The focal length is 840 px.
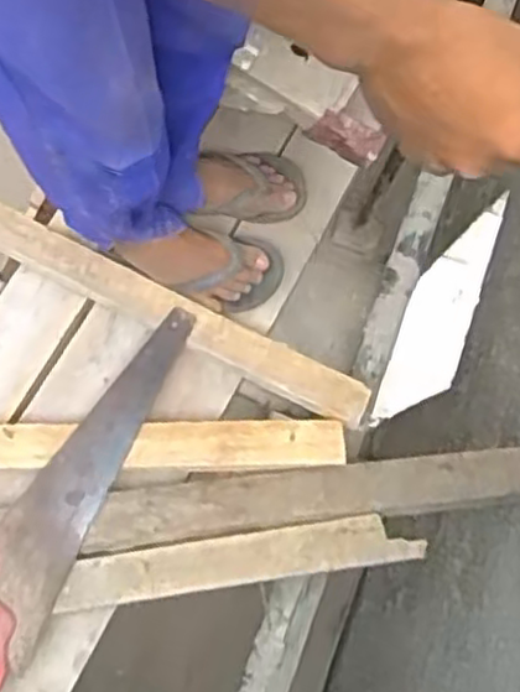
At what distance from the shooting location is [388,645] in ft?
4.779

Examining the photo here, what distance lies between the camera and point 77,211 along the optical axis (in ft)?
2.768

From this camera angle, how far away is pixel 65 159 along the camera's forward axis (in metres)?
0.773

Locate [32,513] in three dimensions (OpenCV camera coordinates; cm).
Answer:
(-26.3, 18.4, 100.7)

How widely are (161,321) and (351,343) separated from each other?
174.2cm

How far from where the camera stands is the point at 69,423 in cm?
107.3

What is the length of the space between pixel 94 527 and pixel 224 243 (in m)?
0.379

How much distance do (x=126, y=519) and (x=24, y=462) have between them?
144 millimetres

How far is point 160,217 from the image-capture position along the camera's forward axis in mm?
1037

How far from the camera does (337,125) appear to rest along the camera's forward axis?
3.026 feet

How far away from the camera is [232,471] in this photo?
1.062 meters

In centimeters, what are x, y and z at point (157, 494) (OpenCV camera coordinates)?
(-12.4, 16.9, 104.8)

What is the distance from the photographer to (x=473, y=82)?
0.414 metres

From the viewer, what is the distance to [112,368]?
1111 millimetres

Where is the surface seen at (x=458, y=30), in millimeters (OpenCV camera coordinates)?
(100, -160, 407)
